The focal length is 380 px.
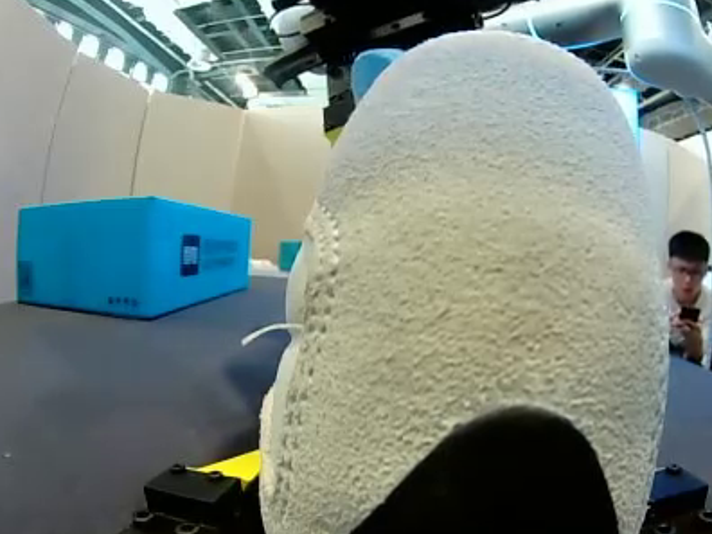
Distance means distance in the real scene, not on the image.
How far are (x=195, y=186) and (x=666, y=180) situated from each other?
10.735ft

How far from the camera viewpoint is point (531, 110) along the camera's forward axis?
61 mm

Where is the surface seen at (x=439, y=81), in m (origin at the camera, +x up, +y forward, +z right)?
(0.037, 0.067, 0.015)

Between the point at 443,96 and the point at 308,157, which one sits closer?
the point at 443,96

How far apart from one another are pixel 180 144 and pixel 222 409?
8.828 feet

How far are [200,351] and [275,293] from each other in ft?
1.291

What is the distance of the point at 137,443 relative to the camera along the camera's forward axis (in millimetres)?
146

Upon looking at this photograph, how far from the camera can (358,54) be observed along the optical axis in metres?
0.170

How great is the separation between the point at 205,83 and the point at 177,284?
22.358ft

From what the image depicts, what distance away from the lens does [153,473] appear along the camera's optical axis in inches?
4.91

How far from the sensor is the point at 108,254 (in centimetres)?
39.9

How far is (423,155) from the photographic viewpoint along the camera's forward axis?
63mm

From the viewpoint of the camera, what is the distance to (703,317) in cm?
109.6

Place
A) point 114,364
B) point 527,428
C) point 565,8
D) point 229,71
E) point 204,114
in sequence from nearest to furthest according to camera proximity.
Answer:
point 527,428 → point 114,364 → point 565,8 → point 204,114 → point 229,71

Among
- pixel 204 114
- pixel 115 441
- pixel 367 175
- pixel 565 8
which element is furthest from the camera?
pixel 204 114

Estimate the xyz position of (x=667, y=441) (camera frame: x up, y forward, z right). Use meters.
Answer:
(-0.098, 0.146, 0.175)

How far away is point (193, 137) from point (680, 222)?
135.94 inches

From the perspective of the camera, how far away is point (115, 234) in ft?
1.301

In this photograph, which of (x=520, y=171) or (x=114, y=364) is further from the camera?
(x=114, y=364)

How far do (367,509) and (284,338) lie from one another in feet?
1.109

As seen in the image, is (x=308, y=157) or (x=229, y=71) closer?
(x=308, y=157)

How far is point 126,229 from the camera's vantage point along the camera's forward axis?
0.395 meters

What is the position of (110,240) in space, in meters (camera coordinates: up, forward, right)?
(0.040, 0.397, -0.305)
